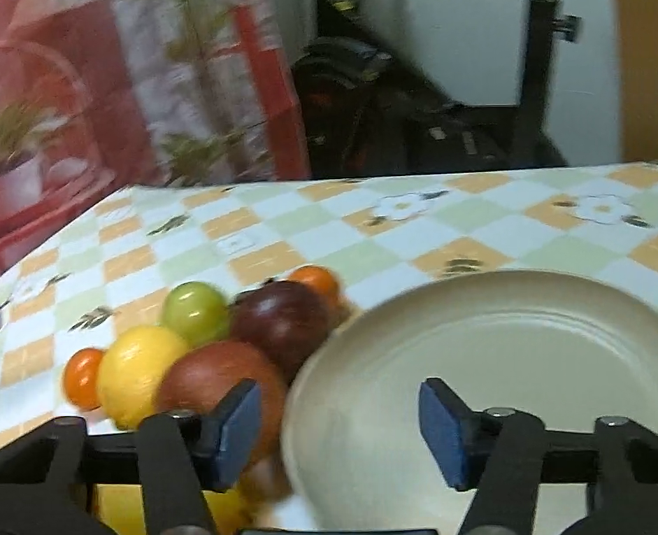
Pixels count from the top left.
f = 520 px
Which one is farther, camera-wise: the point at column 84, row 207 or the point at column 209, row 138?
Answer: The point at column 209, row 138.
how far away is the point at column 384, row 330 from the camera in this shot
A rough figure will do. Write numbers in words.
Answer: Thirty centimetres.
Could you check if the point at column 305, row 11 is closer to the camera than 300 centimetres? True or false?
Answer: True.
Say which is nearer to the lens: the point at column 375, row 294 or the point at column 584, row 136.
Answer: The point at column 375, row 294.
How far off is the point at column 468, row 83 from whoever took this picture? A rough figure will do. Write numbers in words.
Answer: One hundred thirty-three centimetres.
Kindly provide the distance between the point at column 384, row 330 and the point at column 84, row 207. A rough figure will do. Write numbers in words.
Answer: Ninety centimetres.
